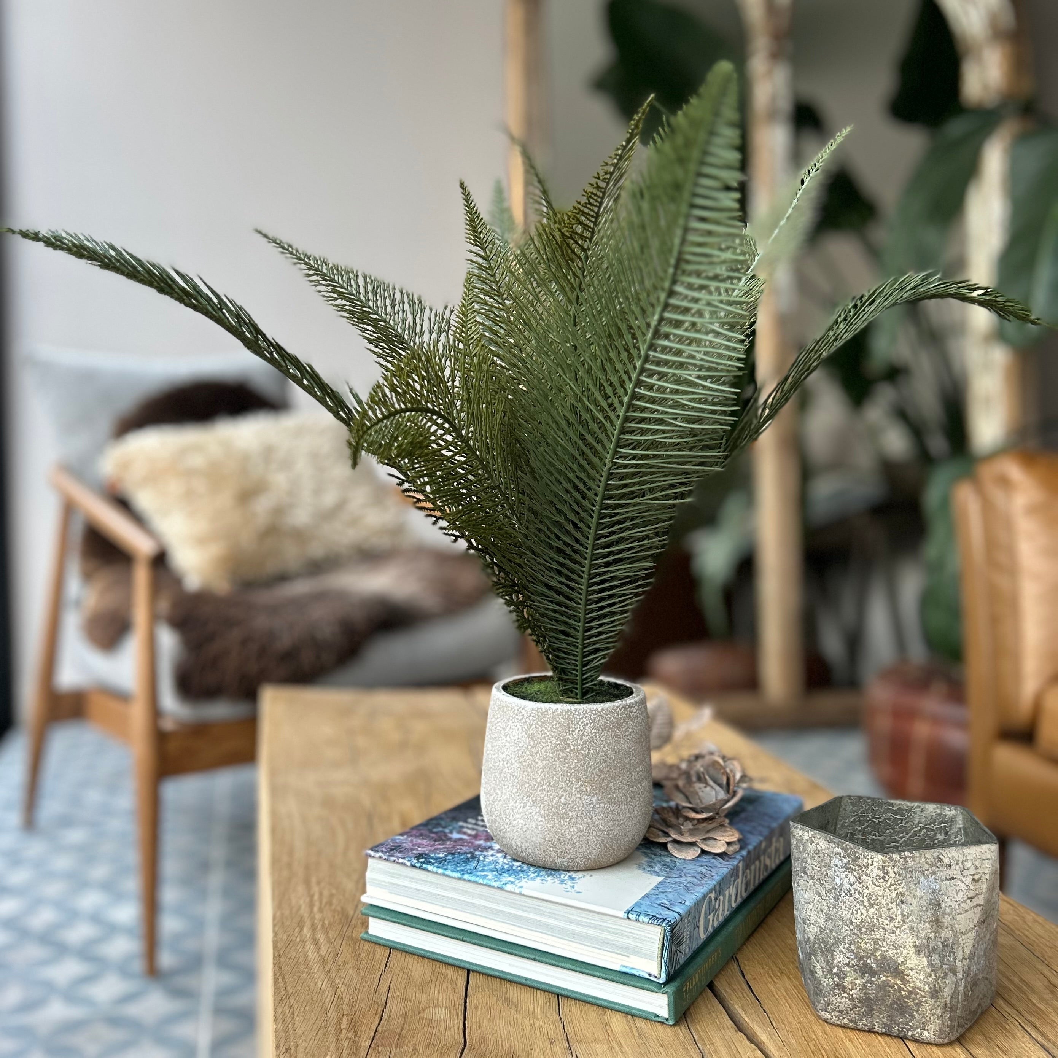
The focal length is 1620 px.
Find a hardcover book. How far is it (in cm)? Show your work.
Pixel: (580, 901)
Endpoints: (367, 889), (770, 873)
Size in pixels = sqrt((770 - 367)^2 + (889 - 873)^2) = 403 px
Actual size ≈ 27.2 cm
Distance from the camera = focal length * actual size / size in pixels = 1620 * 27.2 / 403 = 109.3 cm
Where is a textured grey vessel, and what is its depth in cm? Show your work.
Pixel: (896, 915)
Endpoints: (862, 797), (932, 1042)
Size in pixels = sqrt((932 - 862)^2 + (1042 - 797)^2) = 255 px
Actual size ≈ 15.9 cm
Distance from the camera = focal length * actual size / size in pixels = 1620 * 15.9 / 255 = 101.0 cm
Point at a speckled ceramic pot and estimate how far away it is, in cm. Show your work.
Pixel: (566, 779)
Endpoints: (522, 677), (596, 867)
Size in pixels = sqrt((596 - 522)^2 + (867 - 677)^2) = 204 px
Actual size ≈ 13.8 cm
Distance from the camera = focal length * actual size / size in pixels = 1620 * 13.8 / 204 = 109.6 cm
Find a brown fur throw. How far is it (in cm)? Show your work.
Pixel: (274, 608)
Endpoints: (80, 557), (474, 602)
Size in pixels = sqrt((474 - 80)^2 + (602 - 557)^2) = 397 px
Actual size ≈ 55.7 cm
Distance from the camera = focal length * actual size / size in pixels = 1620 * 55.7 / 397 = 227.3 cm
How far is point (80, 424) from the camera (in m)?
2.641
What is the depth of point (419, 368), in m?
1.023
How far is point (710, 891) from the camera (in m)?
1.083
